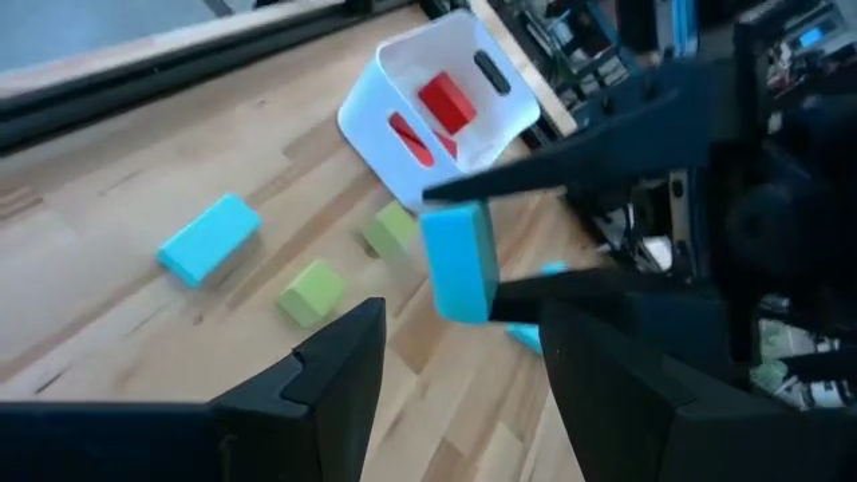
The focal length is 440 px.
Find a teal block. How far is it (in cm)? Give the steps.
Pixel: (206, 241)
Opposite edges: (174, 272), (244, 202)
Apparent span = √((244 - 174)² + (272 - 202)²) = 99 px
Real span ≈ 6.0 cm
Depth = focal length · real span / apparent span = 440 · 6.0 / 99 = 26.7 cm
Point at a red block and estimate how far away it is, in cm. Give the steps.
Pixel: (442, 95)
Opposite edges: (430, 82), (465, 124)
Apparent span = √((465 - 430)² + (124 - 82)²) = 55 px
Real span ≈ 5.7 cm
Depth = focal length · real span / apparent span = 440 · 5.7 / 55 = 45.6 cm
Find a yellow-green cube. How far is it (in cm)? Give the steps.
Pixel: (308, 300)
Opposite edges: (291, 316), (335, 273)
Apparent span = √((335 - 291)² + (316 - 273)²) = 62 px
Real span ≈ 4.0 cm
Depth = focal length · real span / apparent span = 440 · 4.0 / 62 = 28.4 cm
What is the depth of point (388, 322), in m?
0.34
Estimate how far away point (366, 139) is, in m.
0.37
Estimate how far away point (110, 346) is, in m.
0.22
